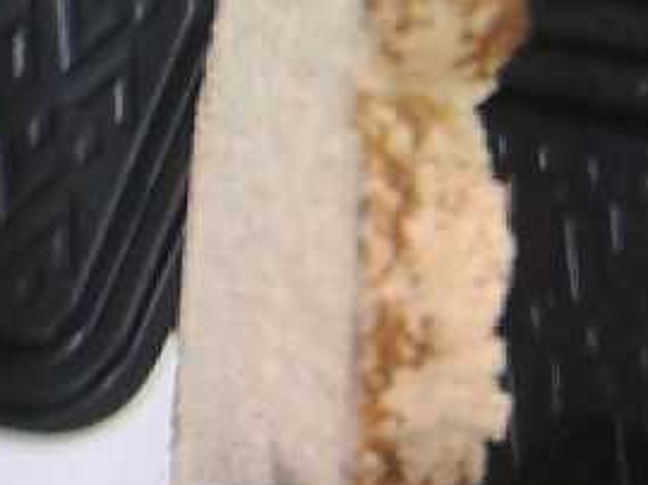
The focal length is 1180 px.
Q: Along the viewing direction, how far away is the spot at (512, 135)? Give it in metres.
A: 0.265 metres.
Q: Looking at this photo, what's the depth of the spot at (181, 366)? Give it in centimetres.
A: 16.8 centimetres.
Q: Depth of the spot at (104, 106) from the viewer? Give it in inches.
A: 10.3 inches.
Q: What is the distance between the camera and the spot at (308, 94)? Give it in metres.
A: 0.117 metres.
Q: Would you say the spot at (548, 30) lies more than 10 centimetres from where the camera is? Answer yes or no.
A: Yes.
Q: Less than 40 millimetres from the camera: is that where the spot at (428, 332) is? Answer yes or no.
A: No.
